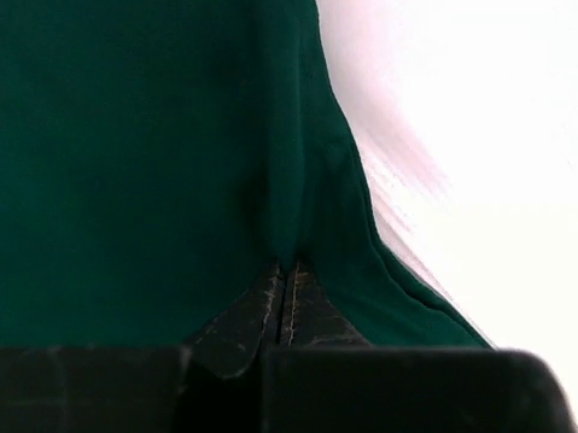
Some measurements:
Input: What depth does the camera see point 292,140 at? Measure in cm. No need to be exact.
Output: 14cm
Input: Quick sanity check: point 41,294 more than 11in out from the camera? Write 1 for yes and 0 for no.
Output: 0
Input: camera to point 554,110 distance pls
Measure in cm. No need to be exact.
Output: 14cm
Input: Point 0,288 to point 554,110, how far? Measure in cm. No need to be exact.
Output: 18cm
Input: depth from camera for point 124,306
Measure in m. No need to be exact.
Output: 0.15m
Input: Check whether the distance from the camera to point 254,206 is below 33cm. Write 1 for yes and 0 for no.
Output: 1
